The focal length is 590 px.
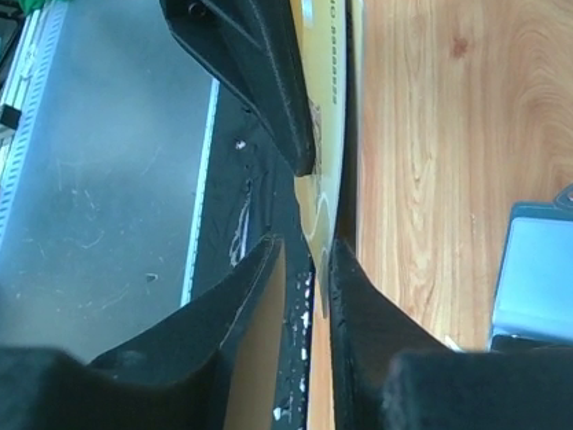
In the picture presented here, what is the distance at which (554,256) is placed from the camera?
0.309m

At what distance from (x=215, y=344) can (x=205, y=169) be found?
45.3 cm

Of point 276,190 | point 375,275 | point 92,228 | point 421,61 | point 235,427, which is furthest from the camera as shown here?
point 92,228

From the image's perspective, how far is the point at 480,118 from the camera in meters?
0.375

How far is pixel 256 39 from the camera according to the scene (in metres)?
0.163

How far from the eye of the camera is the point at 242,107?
52.1 centimetres

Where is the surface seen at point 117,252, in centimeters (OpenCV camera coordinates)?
(-15.8, 3.4, 57.2)

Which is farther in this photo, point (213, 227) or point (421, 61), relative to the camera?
point (213, 227)

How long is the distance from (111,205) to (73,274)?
78 millimetres

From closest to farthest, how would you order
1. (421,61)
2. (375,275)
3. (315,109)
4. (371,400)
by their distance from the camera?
(371,400), (315,109), (375,275), (421,61)

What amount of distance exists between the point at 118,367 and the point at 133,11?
718 millimetres

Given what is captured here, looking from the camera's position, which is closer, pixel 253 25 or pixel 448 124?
pixel 253 25

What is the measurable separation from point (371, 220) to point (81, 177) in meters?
0.381

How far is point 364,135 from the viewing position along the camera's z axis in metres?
0.432

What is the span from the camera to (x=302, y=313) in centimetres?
41.7

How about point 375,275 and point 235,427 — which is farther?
point 375,275

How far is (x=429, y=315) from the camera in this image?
1.172ft

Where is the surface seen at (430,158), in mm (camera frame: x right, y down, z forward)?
(97, -38, 390)

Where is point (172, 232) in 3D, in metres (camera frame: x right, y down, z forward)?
(-0.099, 0.015, 0.530)

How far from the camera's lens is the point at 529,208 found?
1.079 ft

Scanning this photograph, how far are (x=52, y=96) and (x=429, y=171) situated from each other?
566 mm

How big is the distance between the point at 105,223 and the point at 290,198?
23.4cm

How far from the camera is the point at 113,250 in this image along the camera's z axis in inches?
22.74
